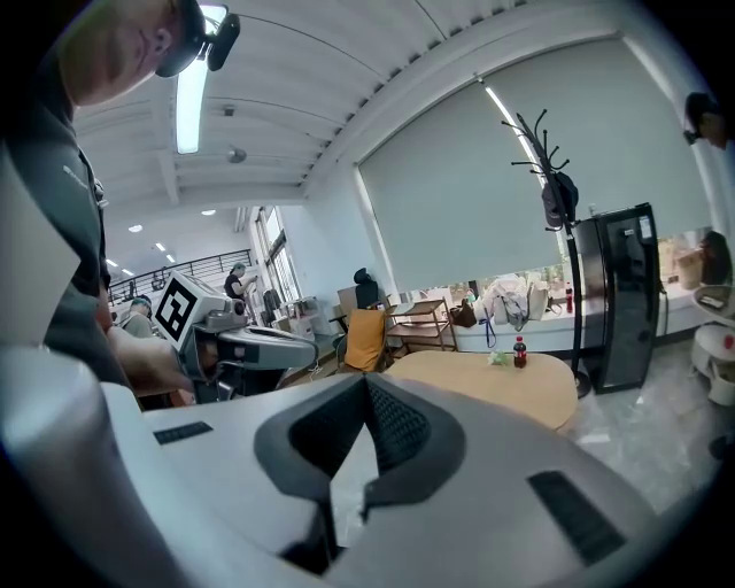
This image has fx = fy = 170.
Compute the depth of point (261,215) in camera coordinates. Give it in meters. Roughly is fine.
4.57
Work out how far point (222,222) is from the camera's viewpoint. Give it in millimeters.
4266
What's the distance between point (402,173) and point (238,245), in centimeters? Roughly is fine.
537
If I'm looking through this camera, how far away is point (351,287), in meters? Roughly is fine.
2.48
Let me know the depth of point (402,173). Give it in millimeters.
1680
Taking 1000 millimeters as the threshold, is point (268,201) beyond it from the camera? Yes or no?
yes
